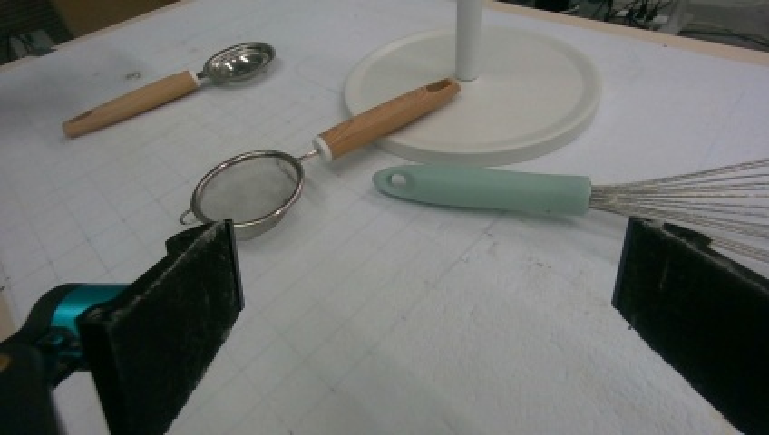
To get to the metal strainer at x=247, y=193, must the mint-green handle at x=457, y=185 move right or left in the picture?
Answer:
Left.
Should the whisk go left or right if it is to be horizontally centred in this photo?
Answer:
Left.
From the camera's view, to reach the mint-green handle at x=457, y=185, which way must the wooden handle at x=176, y=86 travel horizontally?
Answer:
Right.
